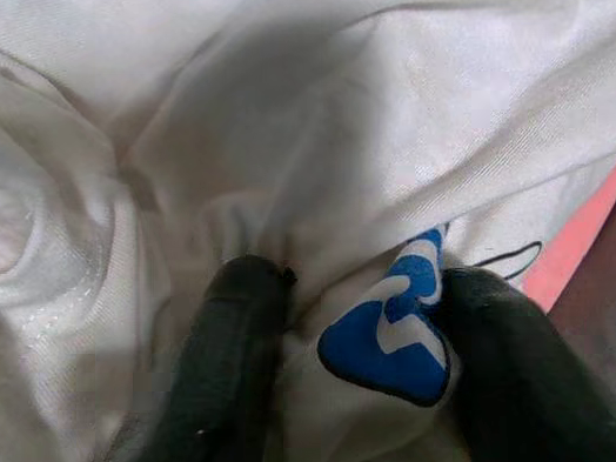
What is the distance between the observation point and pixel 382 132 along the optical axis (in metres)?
0.092

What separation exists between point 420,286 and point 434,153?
29 millimetres

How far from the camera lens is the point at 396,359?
0.232ft

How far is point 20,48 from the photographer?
0.102 metres

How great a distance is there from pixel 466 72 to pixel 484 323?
50 mm

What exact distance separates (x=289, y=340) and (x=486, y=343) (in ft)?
0.111

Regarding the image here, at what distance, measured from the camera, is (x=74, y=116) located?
0.332 ft

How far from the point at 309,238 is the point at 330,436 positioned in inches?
1.50

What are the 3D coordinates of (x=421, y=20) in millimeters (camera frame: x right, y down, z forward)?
(22, -41, 92)

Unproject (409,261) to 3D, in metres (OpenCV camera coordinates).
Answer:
(0.017, 0.005, 0.081)

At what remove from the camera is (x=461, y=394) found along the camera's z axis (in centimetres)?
7.5

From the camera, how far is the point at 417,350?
7.1cm

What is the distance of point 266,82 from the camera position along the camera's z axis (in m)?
0.100

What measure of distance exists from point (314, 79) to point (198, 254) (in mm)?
44

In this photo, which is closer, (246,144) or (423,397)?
(423,397)

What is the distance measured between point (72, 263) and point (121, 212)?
0.015 m

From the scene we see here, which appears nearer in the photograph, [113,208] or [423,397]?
[423,397]

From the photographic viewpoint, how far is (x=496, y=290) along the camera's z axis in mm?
77

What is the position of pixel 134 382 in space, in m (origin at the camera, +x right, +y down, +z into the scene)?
(-0.032, 0.028, 0.089)

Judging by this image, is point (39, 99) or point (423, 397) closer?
point (423, 397)

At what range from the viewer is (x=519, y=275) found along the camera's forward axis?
0.342 feet
